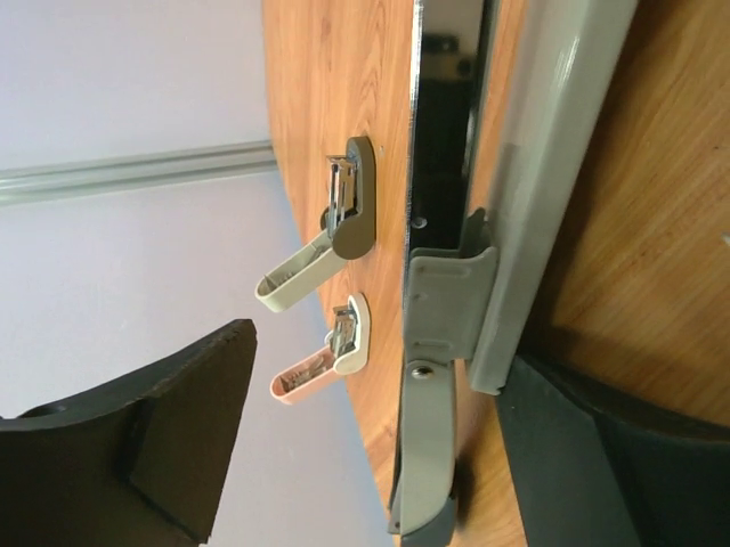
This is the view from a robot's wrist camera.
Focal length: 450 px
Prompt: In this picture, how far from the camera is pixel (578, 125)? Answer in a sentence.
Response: It's roughly 7.9 cm from the lens.

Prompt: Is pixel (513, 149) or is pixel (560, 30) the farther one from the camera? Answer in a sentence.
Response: Pixel (513, 149) sits farther back.

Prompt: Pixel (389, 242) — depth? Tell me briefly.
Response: 24.1 cm or so.

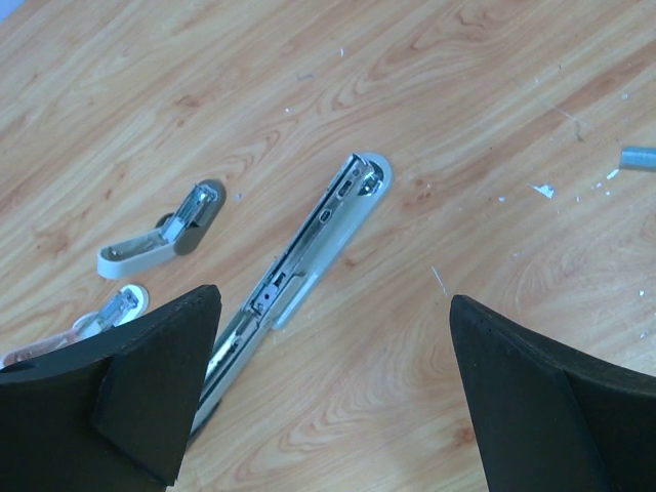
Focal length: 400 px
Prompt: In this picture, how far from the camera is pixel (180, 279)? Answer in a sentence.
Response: It's roughly 33.9 cm from the lens.

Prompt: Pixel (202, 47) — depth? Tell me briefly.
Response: 36.6 cm or so.

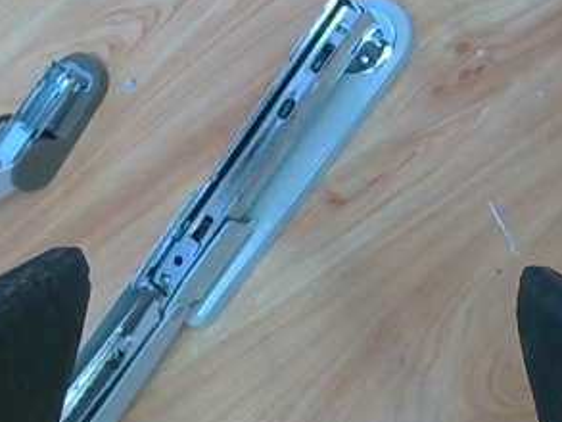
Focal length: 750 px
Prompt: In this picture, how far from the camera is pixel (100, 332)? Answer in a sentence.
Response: It's roughly 29.8 cm from the lens.

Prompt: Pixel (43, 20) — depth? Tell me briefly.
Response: 36.2 cm or so.

